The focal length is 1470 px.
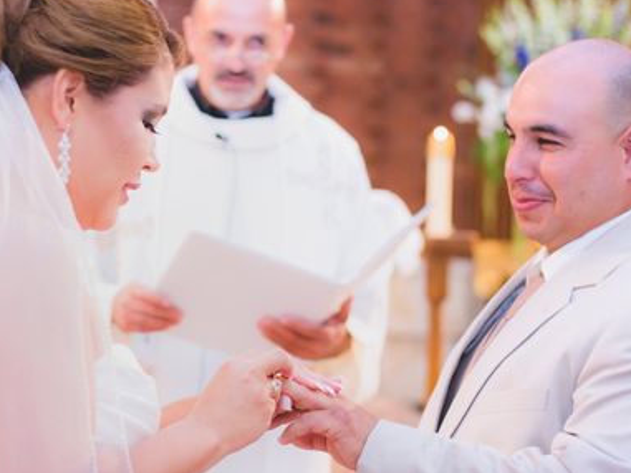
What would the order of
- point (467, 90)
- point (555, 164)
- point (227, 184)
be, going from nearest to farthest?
point (555, 164)
point (227, 184)
point (467, 90)

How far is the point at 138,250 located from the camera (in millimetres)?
4117

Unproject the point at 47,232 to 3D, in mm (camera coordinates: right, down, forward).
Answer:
(-374, -6, 2038)

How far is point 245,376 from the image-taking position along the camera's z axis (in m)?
2.18

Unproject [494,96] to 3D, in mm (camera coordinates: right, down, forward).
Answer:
(880, -689, 7279)

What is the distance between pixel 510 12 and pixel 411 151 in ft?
3.68

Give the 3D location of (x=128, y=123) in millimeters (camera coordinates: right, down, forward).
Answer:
(-279, -169, 2183)

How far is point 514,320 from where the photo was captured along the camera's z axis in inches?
100

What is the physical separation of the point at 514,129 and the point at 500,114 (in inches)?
185

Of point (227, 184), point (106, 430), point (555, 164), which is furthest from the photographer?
point (227, 184)

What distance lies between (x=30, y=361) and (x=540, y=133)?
1.04m

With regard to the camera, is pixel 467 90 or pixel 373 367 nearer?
pixel 373 367

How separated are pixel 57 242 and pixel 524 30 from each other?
5655 millimetres

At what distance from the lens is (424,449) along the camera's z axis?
2286mm

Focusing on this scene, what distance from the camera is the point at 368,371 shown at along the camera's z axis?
14.0 feet

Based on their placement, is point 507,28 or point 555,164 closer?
point 555,164

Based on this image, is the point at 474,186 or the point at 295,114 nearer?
the point at 295,114

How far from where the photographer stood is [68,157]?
85.1 inches

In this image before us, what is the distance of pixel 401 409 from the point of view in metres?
8.26

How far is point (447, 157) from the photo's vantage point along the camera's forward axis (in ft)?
19.2

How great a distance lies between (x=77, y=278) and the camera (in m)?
2.03

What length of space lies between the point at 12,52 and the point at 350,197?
2.26 m

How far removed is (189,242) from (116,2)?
119 centimetres
